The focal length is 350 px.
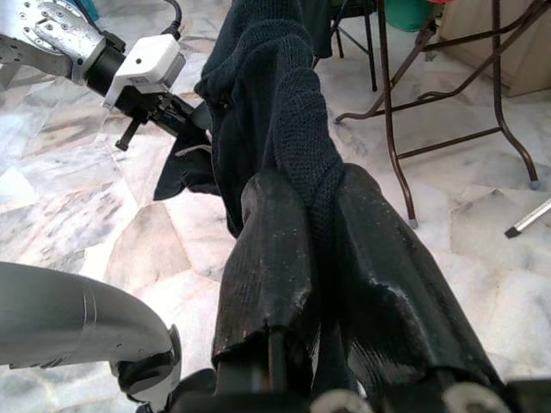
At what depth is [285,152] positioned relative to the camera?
0.08 metres

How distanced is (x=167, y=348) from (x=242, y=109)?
0.37 meters

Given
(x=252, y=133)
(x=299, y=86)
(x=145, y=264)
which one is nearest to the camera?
(x=299, y=86)

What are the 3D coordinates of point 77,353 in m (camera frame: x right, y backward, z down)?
(-0.179, -0.311, 0.137)

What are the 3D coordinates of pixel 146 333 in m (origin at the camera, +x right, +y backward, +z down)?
(-0.141, -0.376, 0.144)

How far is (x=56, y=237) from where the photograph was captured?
113.1 centimetres

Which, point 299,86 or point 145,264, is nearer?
point 299,86

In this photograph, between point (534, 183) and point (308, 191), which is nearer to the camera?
point (308, 191)

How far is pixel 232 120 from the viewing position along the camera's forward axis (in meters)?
0.13

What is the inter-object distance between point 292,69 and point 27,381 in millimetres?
1091

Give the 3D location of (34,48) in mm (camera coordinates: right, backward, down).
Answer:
(-197, -280, -124)

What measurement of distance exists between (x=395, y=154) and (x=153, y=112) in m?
0.89

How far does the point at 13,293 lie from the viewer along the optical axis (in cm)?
26.3

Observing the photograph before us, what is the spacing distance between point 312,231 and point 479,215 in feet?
3.87

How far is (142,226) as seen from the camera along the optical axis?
1141mm

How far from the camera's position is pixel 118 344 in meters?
0.34

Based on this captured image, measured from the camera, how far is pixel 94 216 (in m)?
1.19

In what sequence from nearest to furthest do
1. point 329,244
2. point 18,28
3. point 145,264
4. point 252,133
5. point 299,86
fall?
point 329,244 < point 299,86 < point 252,133 < point 18,28 < point 145,264

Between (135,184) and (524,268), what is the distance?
1.27 meters

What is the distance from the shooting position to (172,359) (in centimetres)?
41.9

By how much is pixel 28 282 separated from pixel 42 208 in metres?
1.13

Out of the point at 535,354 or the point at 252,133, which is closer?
the point at 252,133

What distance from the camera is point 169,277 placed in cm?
100.1
